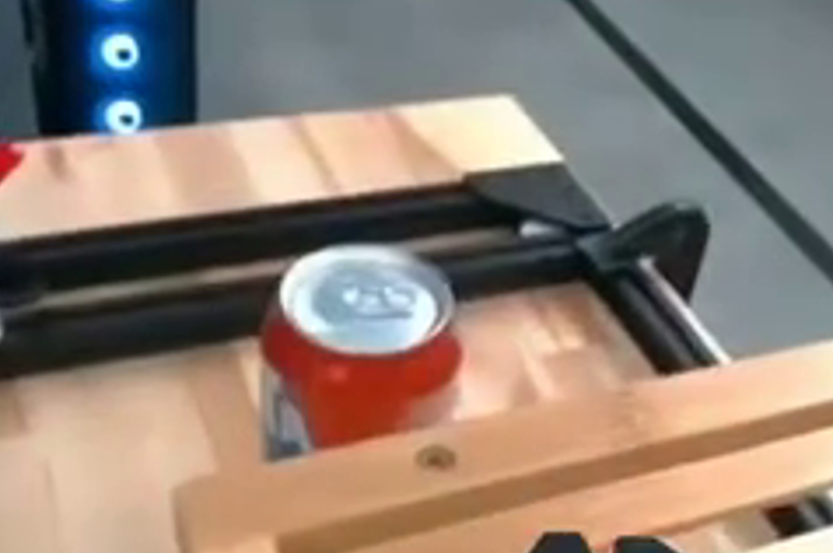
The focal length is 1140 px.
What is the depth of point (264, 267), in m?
0.560
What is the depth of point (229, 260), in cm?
55.4
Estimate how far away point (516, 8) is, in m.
2.821
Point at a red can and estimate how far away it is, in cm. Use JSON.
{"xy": [358, 351], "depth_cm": 35.1}
